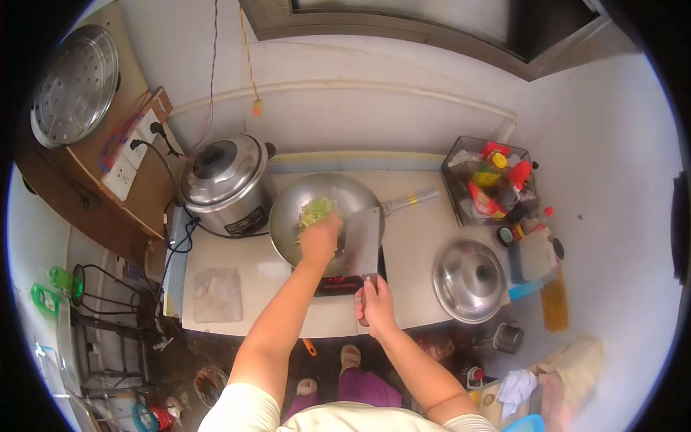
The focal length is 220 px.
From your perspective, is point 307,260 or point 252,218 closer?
point 307,260

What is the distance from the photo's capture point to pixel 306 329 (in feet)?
2.19

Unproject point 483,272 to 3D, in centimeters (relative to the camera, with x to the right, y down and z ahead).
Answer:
(46.1, 18.5, 62.3)

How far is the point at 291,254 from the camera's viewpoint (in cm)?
60.4

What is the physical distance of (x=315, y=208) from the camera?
2.246ft

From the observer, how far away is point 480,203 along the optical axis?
2.098ft

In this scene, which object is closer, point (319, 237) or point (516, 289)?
point (319, 237)

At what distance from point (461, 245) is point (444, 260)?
13.6 cm

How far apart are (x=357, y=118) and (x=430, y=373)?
2.596 feet

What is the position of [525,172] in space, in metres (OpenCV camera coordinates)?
(0.699, -0.182, 0.646)

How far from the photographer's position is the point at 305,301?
0.37 meters

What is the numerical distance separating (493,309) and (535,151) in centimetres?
70.0

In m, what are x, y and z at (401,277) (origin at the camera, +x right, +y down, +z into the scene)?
(0.213, 0.230, 0.800)

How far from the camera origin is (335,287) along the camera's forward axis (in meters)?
0.62

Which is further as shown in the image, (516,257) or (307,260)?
(516,257)

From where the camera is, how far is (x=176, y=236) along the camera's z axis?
59.3 centimetres

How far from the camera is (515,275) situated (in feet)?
2.06

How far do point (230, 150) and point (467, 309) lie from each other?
896mm

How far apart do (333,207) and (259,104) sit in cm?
39.0

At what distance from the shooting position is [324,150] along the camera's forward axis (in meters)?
0.84

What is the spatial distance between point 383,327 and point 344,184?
0.40m
